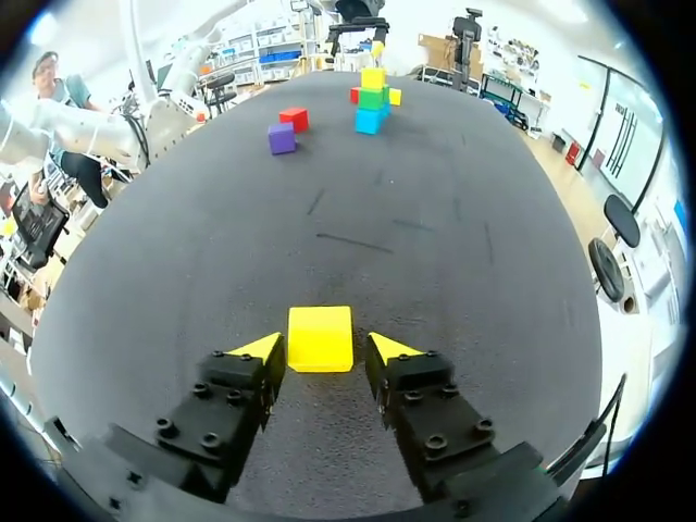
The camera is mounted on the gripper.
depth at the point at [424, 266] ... 6.2 in.
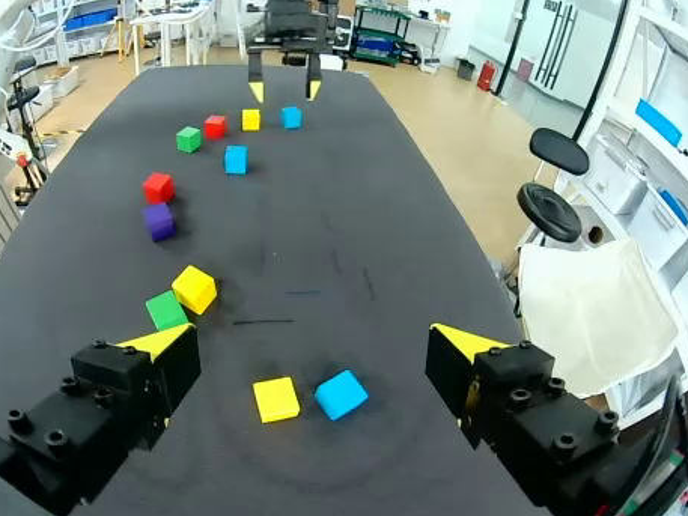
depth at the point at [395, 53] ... 143.8 in.
